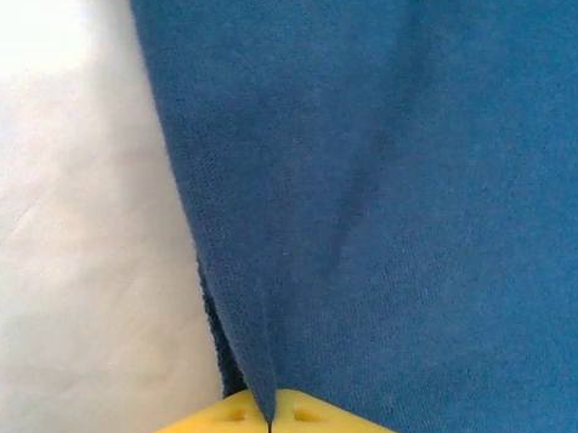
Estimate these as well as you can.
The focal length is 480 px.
the navy cloth at (x=431, y=188) distance to camera	10.0 cm.
3D dist the navy cloth at (x=431, y=188) to the spot at (x=55, y=95)	7.3 cm.
the spot at (x=428, y=167) depth value	10.0 cm.
distance camera to the spot at (x=115, y=226)	8.3 cm.
